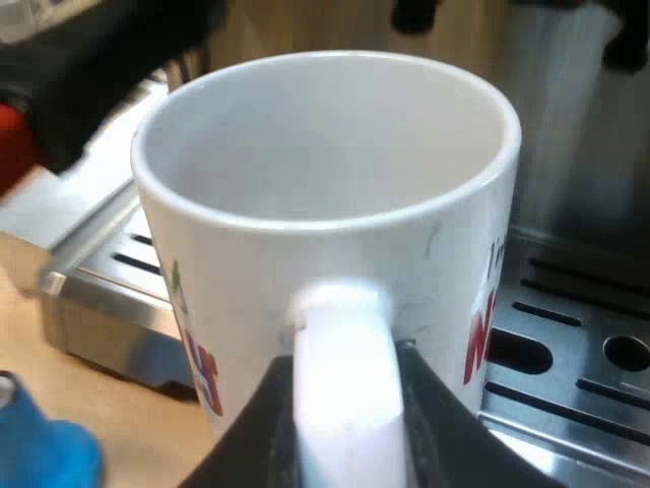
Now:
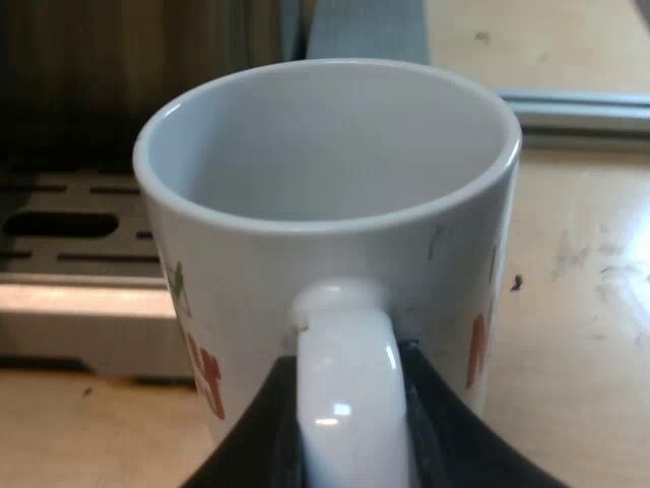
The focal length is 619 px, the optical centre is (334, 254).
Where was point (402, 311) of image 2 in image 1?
moved
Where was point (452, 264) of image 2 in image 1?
moved
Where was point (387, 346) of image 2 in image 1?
moved
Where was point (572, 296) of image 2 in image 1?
out of view
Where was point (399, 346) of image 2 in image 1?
on the gripper
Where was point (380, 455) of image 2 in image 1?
moved
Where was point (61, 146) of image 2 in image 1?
hidden
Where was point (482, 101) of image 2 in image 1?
moved
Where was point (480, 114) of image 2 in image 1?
moved
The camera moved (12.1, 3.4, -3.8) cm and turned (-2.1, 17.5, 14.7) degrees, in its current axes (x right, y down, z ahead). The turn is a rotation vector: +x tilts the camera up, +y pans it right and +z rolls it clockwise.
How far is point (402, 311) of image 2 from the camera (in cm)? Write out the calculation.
Match in image 1: it moved, so can't triangulate
Estimated depth ≈ 11.9 cm
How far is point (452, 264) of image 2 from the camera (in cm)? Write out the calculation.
Match in image 1: it moved, so can't triangulate
Estimated depth ≈ 11.8 cm
